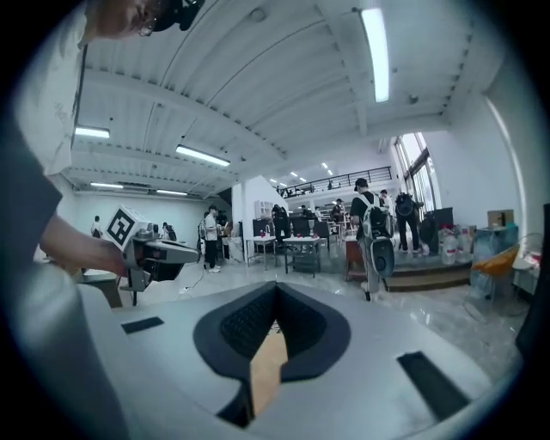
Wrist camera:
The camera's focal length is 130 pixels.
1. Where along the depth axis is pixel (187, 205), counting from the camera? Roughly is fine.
201 inches.
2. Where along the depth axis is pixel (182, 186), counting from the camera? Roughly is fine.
168 inches.
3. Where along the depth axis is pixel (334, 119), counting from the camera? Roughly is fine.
79 inches.
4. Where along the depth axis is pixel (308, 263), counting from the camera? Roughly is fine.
119 inches.
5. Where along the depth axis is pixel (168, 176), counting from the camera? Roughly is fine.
138 inches.
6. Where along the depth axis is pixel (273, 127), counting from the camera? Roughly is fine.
89 inches.
